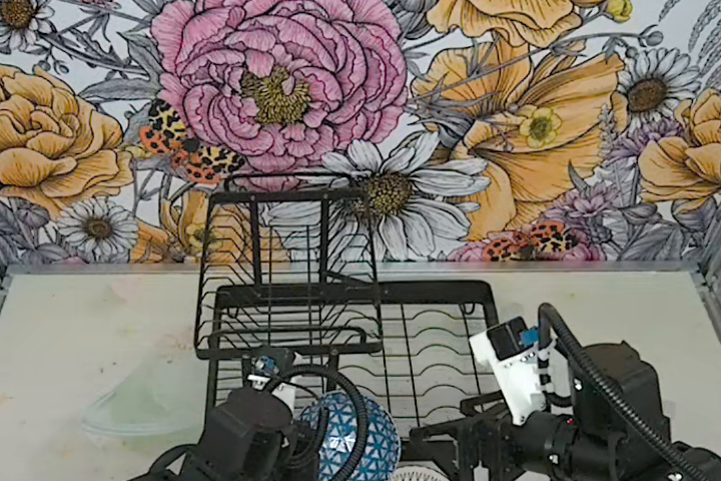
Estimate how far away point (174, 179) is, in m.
1.154
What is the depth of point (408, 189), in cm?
116.3
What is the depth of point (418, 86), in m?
1.034
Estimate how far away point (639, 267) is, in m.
1.282
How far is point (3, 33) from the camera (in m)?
0.970
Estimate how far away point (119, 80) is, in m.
1.019
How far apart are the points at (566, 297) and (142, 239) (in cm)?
69.1
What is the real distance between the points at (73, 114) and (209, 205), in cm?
25.9
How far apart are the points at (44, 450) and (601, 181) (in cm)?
89.6
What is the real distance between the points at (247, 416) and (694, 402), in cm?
75.1
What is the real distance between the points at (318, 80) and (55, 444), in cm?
60.9
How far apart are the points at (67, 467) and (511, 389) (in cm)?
61.9
